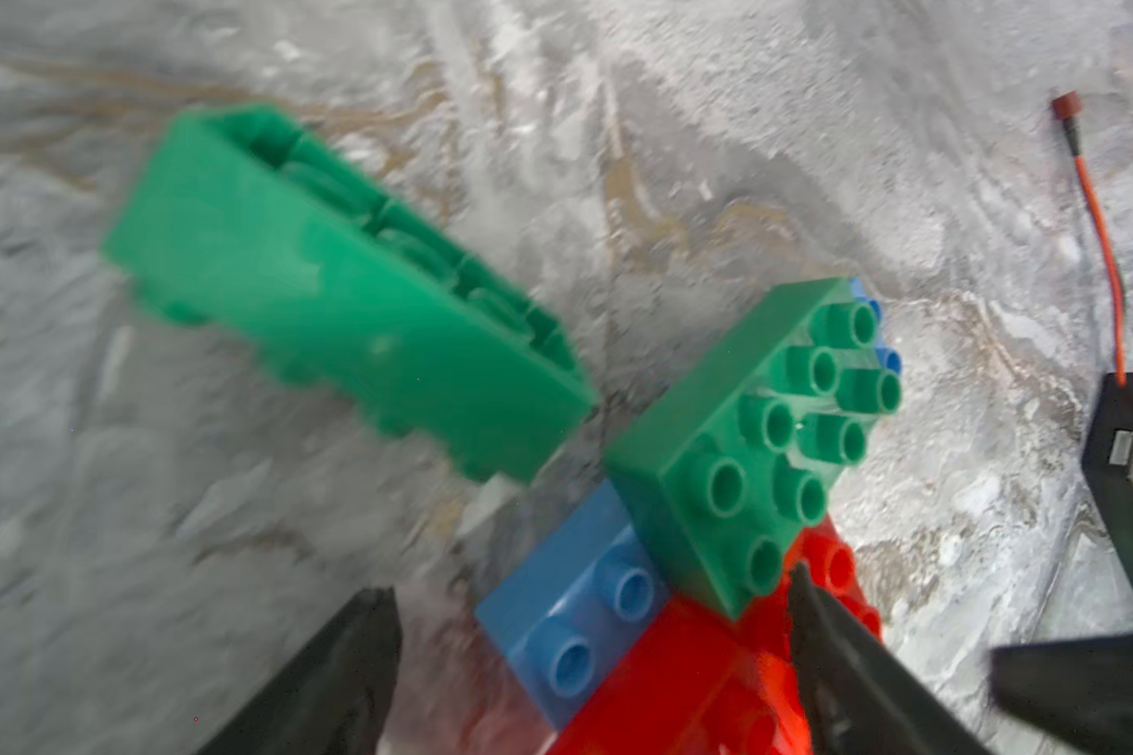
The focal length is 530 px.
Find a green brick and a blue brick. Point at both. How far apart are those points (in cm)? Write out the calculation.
Green brick: pixel (734, 455), depth ≈ 10.6 cm
Blue brick: pixel (576, 607), depth ≈ 10.2 cm
Gap across the image ≈ 4.1 cm
Depth gap = 10.6 − 10.2 = 0.4 cm
Straight-line distance = √(gap across the image² + depth gap²) = √(4.1² + 0.4²) = 4.1 cm
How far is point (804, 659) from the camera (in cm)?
9.2
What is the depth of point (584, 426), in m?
0.125
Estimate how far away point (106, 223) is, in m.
0.082
